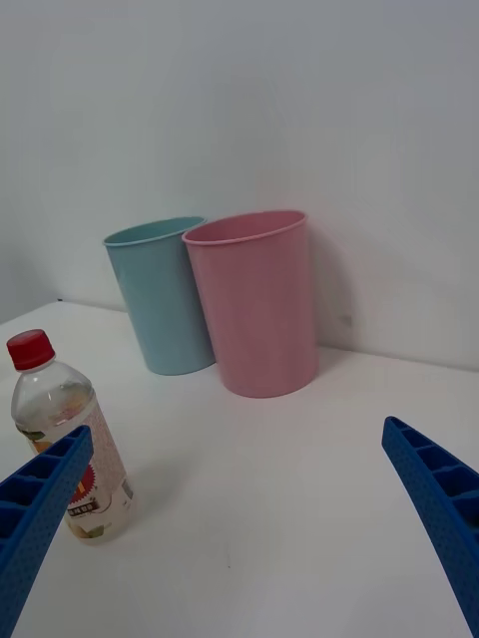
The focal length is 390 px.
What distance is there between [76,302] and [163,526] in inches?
33.11

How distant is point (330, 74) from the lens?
1.515 feet

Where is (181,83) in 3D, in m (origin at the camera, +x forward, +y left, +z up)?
(0.584, 0.081, 0.360)

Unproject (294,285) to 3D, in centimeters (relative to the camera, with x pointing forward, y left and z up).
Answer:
(48.9, -7.4, 4.5)

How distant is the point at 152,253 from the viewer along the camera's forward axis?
544 millimetres

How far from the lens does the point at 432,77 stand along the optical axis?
1.329 feet

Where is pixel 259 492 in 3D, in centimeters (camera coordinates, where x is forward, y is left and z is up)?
(39.4, -2.5, -17.2)

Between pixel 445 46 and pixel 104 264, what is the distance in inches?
29.90

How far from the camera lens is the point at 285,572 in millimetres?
317

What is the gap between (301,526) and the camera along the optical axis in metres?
0.35

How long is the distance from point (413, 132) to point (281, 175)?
17.9 centimetres

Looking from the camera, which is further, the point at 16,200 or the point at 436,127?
the point at 16,200

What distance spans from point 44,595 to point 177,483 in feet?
0.49

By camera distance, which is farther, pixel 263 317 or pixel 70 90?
pixel 70 90

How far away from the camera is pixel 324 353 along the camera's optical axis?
24.34 inches

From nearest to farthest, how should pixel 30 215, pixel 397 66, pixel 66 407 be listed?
pixel 66 407, pixel 397 66, pixel 30 215

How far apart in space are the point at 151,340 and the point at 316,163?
0.35m

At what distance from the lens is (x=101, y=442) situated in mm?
355

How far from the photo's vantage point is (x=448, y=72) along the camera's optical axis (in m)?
0.40

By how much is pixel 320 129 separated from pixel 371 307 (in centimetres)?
25.0

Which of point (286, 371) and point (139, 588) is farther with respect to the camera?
point (286, 371)

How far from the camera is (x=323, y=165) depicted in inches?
20.20

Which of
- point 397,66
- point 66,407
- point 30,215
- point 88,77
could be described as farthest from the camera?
point 30,215
